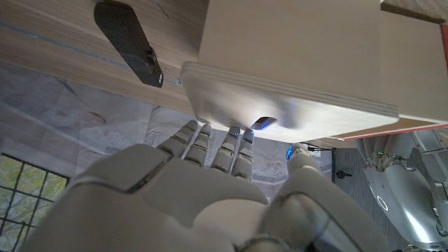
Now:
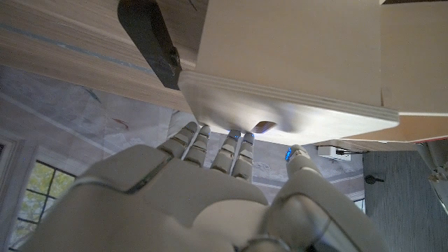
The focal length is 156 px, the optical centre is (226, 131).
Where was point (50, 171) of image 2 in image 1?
[18, 165]
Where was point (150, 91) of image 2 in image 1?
[128, 85]
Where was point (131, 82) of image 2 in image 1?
[108, 76]
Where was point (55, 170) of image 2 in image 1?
[24, 164]
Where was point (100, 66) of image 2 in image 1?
[76, 59]
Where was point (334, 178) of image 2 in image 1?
hidden
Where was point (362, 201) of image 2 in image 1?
hidden
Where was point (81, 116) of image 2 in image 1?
[54, 108]
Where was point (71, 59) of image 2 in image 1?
[44, 50]
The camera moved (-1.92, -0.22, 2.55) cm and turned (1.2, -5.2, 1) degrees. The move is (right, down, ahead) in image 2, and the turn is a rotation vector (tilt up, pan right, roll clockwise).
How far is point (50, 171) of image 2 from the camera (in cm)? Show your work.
In image 1: (18, 165)
Lens distortion: small
Corrected for the turn = (18, 165) rotated by (-1.2, 5.2, -1) degrees = (53, 168)
Shift in x = 53 - 50 = 3 px, too small to triangulate
Estimated depth ≈ 45.8 cm
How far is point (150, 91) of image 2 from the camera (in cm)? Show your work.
In image 1: (128, 85)
Lens distortion: small
Corrected for the turn = (128, 85) rotated by (-1.2, 5.2, -1) degrees = (147, 92)
Shift in x = 147 - 150 = -3 px, too small to triangulate
Estimated depth ≈ 30.9 cm
